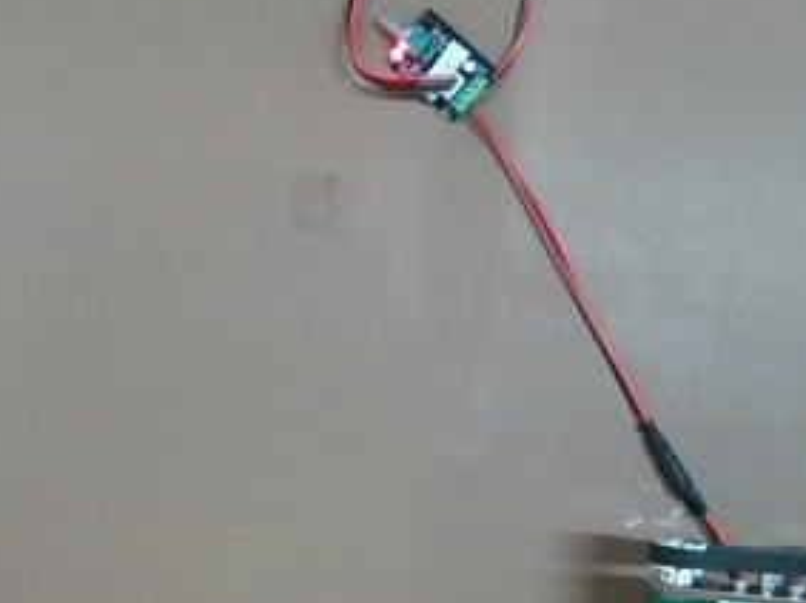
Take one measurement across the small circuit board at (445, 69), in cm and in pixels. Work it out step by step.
Actual span ≈ 5.8 cm
Edges: (396, 20), (474, 98)
Apparent span = √((474 - 396)² + (98 - 20)²) = 110 px
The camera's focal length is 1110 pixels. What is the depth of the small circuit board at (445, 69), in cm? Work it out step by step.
Depth = focal length × actual span / apparent span = 1110 × 5.8 / 110 = 58.5 cm
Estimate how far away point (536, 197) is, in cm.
58.2
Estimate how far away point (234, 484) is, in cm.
59.3
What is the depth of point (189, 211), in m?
0.577
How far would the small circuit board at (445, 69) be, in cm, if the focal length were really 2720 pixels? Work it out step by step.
Depth = focal length × actual span / apparent span = 2720 × 5.8 / 110 = 143.4 cm
